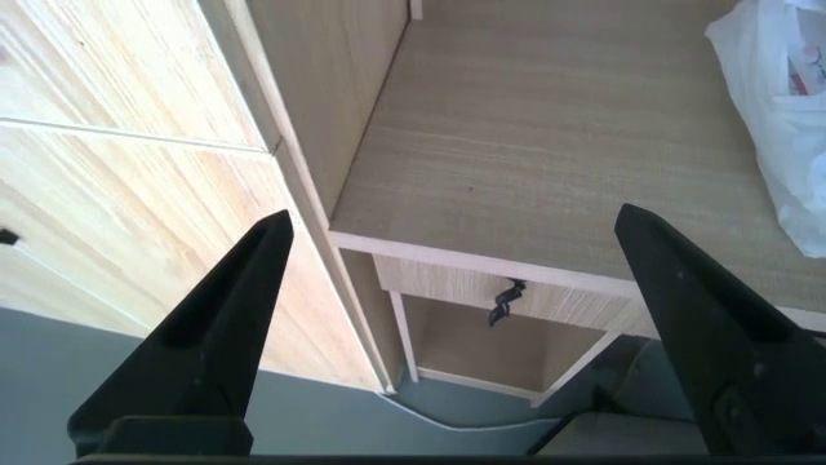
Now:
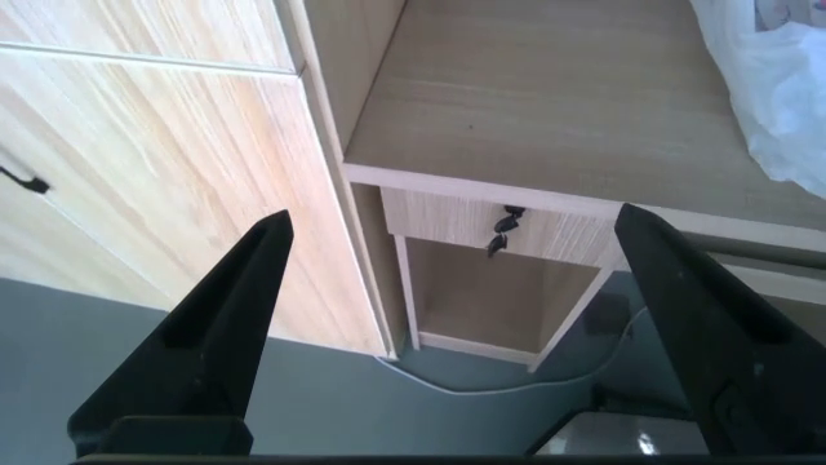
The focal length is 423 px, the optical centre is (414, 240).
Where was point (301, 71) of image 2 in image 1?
[275, 148]
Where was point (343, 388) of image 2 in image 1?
[339, 422]
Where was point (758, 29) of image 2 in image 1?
[793, 91]
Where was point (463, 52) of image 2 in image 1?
[463, 98]
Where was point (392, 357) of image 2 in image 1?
[390, 390]
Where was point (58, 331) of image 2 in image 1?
[47, 359]
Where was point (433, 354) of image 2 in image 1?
[432, 387]
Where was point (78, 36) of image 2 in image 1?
[25, 107]
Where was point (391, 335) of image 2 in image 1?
[387, 371]
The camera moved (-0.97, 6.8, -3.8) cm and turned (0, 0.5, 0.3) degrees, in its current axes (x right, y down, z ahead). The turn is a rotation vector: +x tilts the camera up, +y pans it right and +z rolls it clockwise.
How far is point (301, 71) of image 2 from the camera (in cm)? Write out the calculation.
Same point in image 1: (275, 148)
Lens distortion: small
Without the rotation = (275, 148) rotated by (0, -0.5, -0.3) degrees = (270, 148)
Parallax in y = 148 - 71 = 77 px
Pixels from centre = 148 - 240 = -92 px
Depth = (focal length * move down - pixels from centre * move ahead) / parallax = (423 * 6.8 - (-92) * (-3.8)) / 77 = (2876.4 - 349.6) / 77 = 2526.8 / 77 = 32.8 cm
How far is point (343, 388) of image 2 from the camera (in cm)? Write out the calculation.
Same point in image 1: (339, 422)
Lens distortion: small
Without the rotation = (339, 422) rotated by (0, -0.5, -0.3) degrees = (336, 423)
Parallax in y = 423 - 388 = 35 px
Pixels from centre = 423 - 240 = 183 px
Depth = (focal length * move down - pixels from centre * move ahead) / parallax = (423 * 6.8 - 183 * (-3.8)) / 35 = (2876.4 - (-695.4)) / 35 = 3571.8 / 35 = 102.1 cm
